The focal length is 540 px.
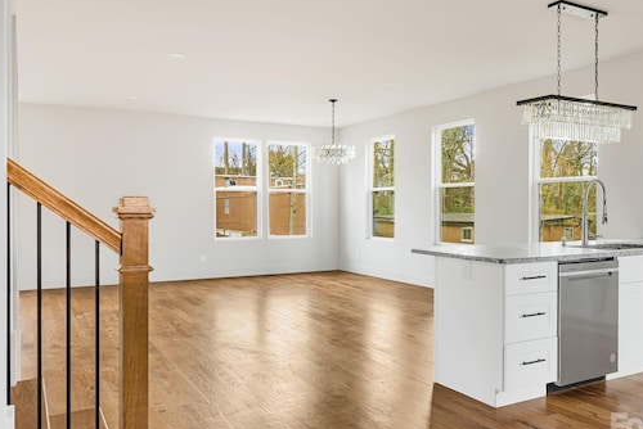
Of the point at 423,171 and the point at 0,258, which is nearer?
the point at 0,258

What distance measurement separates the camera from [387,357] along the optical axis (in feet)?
13.9

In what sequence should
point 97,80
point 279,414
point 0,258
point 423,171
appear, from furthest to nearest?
1. point 423,171
2. point 97,80
3. point 279,414
4. point 0,258

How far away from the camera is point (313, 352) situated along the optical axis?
4.37 meters

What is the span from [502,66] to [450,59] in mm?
641

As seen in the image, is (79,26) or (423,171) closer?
(79,26)

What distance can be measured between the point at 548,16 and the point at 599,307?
2.18 metres

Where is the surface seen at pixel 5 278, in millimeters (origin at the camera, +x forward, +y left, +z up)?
(1492, 859, -173)

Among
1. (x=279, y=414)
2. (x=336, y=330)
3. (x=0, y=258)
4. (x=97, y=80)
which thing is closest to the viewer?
(x=0, y=258)

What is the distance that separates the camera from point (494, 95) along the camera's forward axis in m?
6.66

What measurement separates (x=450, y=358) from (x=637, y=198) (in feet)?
9.30

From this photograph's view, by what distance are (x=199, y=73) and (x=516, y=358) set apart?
4322 millimetres

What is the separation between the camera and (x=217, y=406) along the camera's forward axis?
3.23 m

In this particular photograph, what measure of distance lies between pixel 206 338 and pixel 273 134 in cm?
507

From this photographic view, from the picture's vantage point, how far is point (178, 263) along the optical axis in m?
8.57

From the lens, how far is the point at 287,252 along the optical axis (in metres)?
9.49

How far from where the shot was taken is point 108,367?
4072mm

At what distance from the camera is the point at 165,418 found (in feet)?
10.0

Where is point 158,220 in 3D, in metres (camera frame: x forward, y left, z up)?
(8.39, 2.50, -0.09)

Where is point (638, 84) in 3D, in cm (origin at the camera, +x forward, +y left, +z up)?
(503, -298, 123)

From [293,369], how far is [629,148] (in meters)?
3.80

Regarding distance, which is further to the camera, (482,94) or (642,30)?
(482,94)

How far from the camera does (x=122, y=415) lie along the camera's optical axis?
2.03 m
